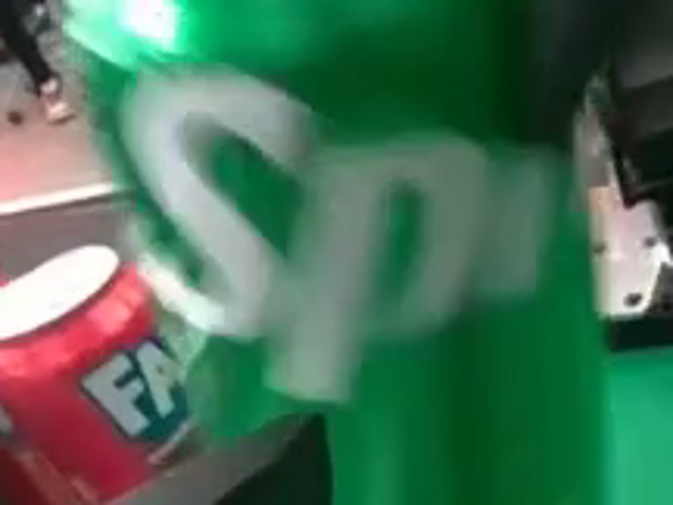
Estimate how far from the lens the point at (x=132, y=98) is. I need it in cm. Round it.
12
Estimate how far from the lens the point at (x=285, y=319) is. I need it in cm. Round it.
12
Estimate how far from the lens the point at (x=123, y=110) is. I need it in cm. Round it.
12
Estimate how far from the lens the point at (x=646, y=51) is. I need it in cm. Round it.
41
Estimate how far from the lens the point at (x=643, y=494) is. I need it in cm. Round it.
41
